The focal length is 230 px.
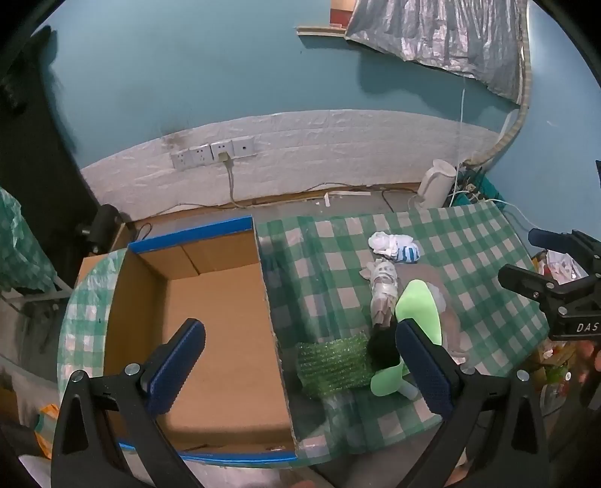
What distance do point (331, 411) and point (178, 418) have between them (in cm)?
22.5

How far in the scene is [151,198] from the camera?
0.89 m

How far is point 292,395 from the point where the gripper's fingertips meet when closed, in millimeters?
219

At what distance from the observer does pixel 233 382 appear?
11.27 inches

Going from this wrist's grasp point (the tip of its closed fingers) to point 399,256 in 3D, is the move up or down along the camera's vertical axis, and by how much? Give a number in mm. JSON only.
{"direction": "up", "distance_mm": 28}

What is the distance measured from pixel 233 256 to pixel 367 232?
25.5 cm

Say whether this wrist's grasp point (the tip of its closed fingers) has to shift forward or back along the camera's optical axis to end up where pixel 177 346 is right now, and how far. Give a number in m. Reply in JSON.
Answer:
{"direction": "back", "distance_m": 0.054}

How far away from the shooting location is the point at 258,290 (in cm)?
37.8

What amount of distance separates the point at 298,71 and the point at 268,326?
75.4cm

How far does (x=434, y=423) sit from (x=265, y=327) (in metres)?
0.30

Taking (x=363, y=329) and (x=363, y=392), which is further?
(x=363, y=329)

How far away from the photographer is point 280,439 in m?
0.23

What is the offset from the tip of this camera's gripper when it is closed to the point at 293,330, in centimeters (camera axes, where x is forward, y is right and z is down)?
(20.4, -0.8, 8.3)

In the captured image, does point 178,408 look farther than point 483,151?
No

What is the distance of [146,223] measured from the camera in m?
0.97

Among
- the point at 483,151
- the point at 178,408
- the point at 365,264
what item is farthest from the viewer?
the point at 483,151

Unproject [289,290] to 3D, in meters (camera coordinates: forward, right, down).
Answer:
(0.373, -0.015, 0.062)

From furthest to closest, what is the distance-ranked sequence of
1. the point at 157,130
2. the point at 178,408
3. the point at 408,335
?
the point at 157,130 → the point at 178,408 → the point at 408,335

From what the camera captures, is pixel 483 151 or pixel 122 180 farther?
pixel 483 151

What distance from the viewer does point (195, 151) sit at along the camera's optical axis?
30.33 inches

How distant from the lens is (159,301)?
1.205 feet

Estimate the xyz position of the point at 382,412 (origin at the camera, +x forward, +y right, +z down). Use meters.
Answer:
(0.244, 0.114, 0.218)

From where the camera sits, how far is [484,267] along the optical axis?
0.40 metres

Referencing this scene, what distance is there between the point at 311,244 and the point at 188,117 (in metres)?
0.67

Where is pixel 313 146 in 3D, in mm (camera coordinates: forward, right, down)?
(848, 61, -419)

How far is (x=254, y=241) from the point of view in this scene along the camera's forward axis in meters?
0.36

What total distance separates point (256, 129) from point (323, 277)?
0.65m
